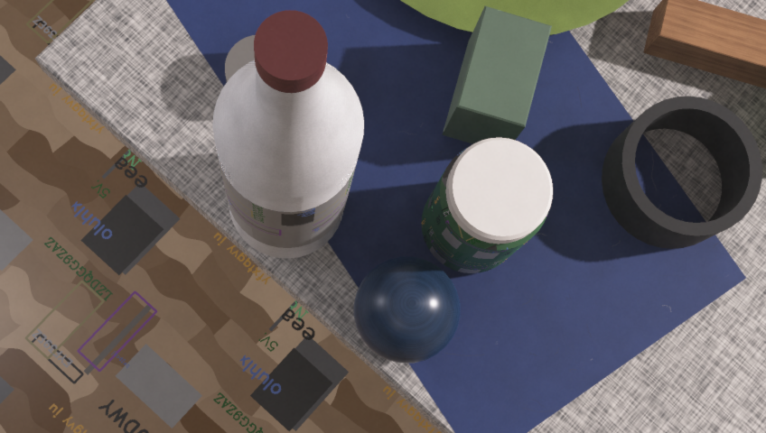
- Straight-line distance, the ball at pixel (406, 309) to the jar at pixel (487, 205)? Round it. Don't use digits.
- three inches
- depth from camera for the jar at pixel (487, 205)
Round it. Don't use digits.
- twenty-six inches
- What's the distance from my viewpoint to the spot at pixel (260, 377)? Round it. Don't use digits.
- fifty-three inches
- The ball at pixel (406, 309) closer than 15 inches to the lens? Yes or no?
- no
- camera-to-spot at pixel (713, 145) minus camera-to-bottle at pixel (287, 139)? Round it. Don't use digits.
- ten inches
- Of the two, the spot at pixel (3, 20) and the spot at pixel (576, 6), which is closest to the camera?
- the spot at pixel (576, 6)
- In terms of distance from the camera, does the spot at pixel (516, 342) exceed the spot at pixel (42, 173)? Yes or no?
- no
